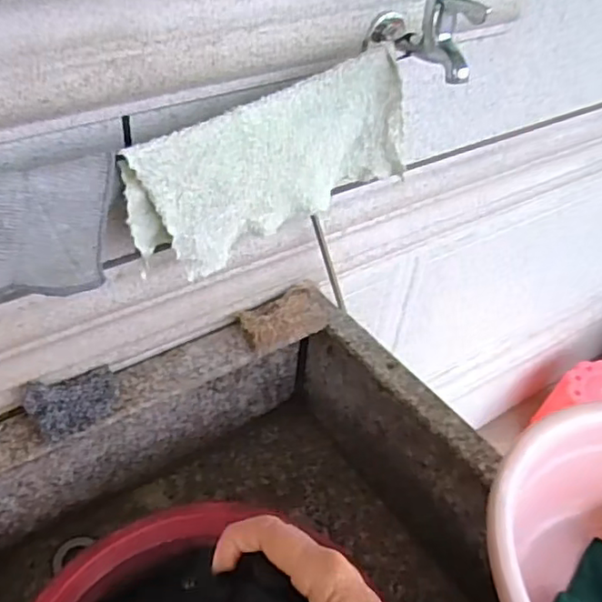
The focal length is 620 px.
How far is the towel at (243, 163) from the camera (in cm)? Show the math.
Edge pixels: (128, 226), (403, 113)
Actual size ≈ 27.7 cm
Size in the image = √((403 - 128)² + (226 - 113)²) = 297 px
Distance from the camera = focal length · actual size / size in the image = 620 · 27.7 / 297 = 57.8 cm
